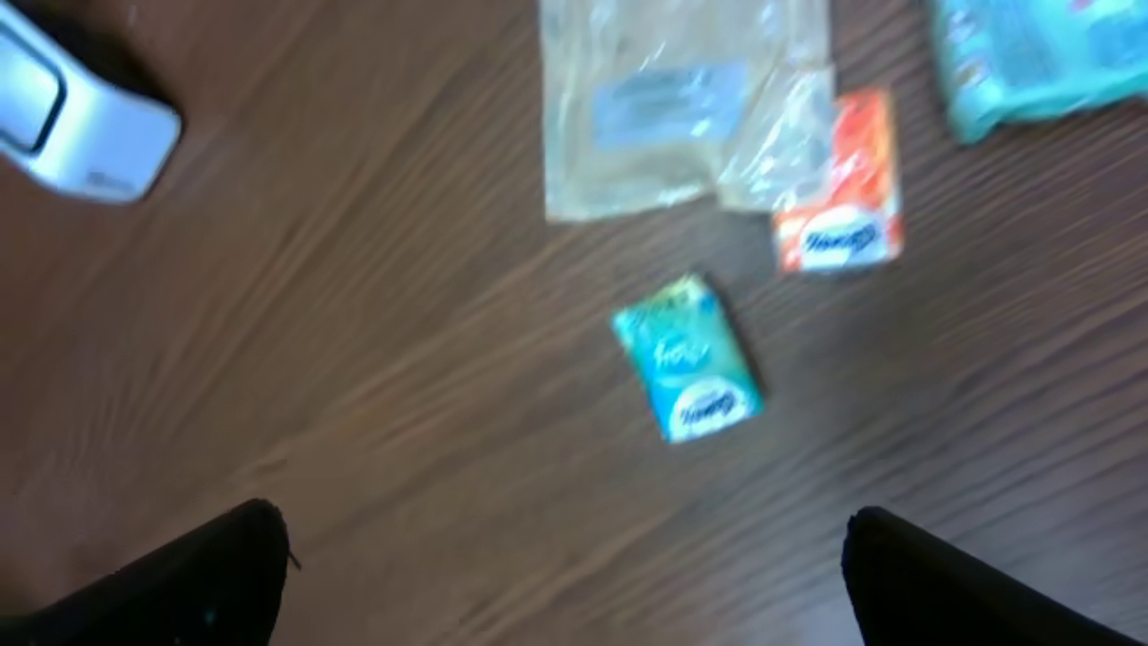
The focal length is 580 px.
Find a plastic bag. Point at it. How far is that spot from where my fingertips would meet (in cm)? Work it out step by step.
Where the fingertips would meet: pixel (567, 534), depth ≈ 9.5 cm
Plastic bag: pixel (687, 117), depth ≈ 26.8 cm
Ahead = object depth − fingertip depth = 26.8 − 9.5 = 17.3 cm
Right of the fingertips ≈ 5.5 cm
Down from the fingertips ≈ -12.8 cm
Total distance = √(ahead² + right² + down²) = √(17.3² + 5.5² + (-12.8)²) = 22.2 cm
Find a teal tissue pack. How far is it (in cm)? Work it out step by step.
Pixel: (675, 332)
Edge pixels: (657, 294), (720, 429)
Span in pixels = √((720 − 657)² + (429 − 294)²) = 149 px
Actual span ≈ 7.2 cm
Depth = focal length × actual span / span in pixels = 580 × 7.2 / 149 = 28.0 cm
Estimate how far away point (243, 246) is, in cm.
42.1
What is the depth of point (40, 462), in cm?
54.6
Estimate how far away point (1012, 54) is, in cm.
22.3
